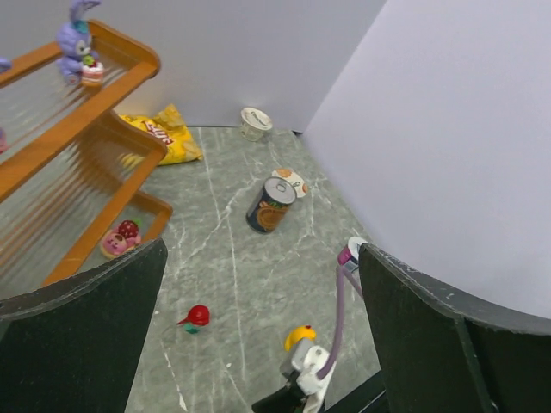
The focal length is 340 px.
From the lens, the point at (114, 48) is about 0.439 metres away.
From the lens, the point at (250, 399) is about 0.517 metres away.
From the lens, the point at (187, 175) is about 0.761 metres away.
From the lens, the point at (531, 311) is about 0.691 metres away.
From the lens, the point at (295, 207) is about 0.853 metres away.
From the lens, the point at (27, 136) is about 0.301 metres away.
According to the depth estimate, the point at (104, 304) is 0.098 metres from the camera.
